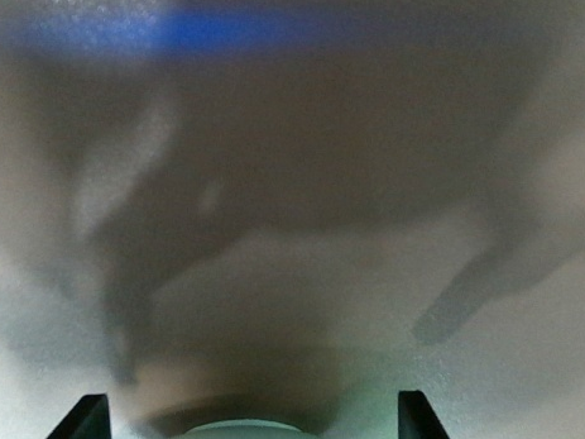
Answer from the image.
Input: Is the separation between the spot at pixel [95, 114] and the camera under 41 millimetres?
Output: No
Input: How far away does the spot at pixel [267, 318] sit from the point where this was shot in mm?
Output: Approximately 143 millimetres
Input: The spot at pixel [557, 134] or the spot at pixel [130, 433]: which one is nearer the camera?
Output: The spot at pixel [557, 134]
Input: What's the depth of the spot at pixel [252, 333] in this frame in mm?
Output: Approximately 148 millimetres
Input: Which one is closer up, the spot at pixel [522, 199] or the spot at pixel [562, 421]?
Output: The spot at pixel [522, 199]
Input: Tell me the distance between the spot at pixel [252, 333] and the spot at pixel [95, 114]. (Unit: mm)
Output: Approximately 83 millimetres
